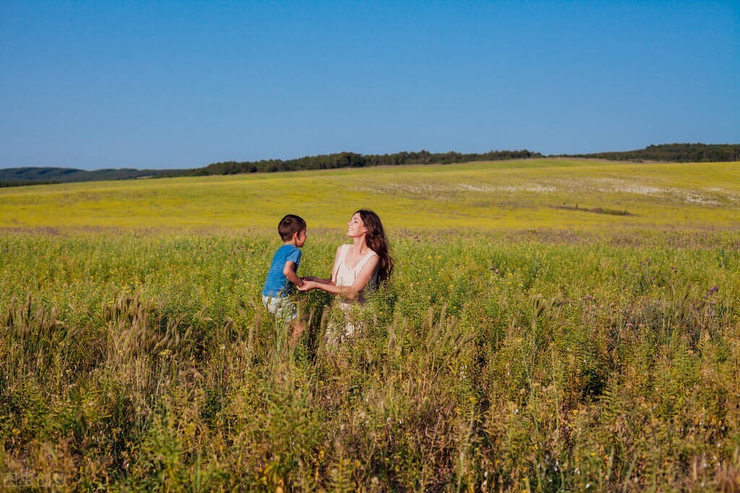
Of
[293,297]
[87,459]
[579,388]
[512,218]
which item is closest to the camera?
[87,459]

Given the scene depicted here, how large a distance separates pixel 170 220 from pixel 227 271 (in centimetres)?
2208

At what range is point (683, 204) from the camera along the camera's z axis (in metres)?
39.0

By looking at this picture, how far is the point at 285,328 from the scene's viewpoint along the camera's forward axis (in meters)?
3.87

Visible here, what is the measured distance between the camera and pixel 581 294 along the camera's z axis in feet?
21.5

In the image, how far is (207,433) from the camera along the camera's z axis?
2635 mm

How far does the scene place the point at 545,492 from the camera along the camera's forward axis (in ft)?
7.57

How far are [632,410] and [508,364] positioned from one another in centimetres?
80

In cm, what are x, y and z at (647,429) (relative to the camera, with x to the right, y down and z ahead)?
(131, 87, 244)

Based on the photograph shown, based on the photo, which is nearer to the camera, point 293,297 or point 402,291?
point 293,297

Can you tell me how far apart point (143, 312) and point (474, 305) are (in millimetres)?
2793

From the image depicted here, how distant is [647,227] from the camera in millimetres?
23562

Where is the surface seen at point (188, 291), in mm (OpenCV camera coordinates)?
(-2188, 550, 6246)

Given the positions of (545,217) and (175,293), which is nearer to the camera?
(175,293)

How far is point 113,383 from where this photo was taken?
9.63 ft

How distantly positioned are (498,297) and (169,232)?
15681mm

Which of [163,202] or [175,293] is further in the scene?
[163,202]

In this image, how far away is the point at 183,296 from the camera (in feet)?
17.1

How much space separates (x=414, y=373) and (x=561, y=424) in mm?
983

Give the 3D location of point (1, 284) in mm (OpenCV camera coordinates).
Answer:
(-4223, 430, 5914)

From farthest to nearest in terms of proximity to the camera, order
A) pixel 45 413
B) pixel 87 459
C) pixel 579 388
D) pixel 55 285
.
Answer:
pixel 55 285, pixel 579 388, pixel 45 413, pixel 87 459

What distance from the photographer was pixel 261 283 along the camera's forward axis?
6.06 meters

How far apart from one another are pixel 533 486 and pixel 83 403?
7.29 feet
